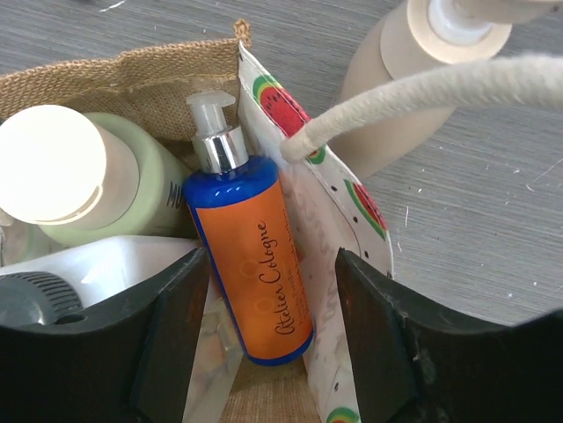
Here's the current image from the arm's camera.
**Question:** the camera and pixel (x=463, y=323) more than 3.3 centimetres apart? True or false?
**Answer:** True.

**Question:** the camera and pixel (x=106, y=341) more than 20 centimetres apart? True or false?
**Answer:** False.

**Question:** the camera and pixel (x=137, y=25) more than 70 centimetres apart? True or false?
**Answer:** False.

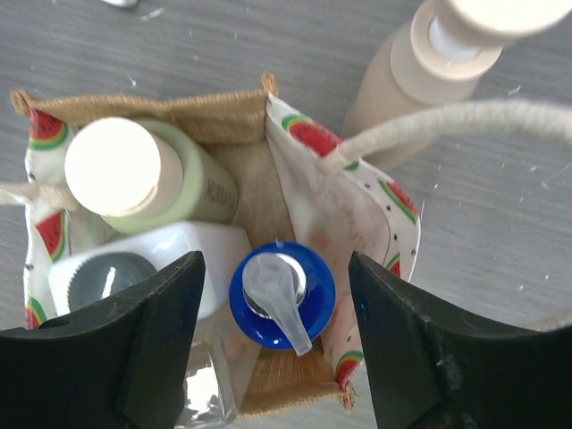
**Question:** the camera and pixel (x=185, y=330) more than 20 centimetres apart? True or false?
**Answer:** False.

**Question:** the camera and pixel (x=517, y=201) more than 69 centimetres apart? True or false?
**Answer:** False.

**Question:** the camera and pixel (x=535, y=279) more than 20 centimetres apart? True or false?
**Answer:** True.

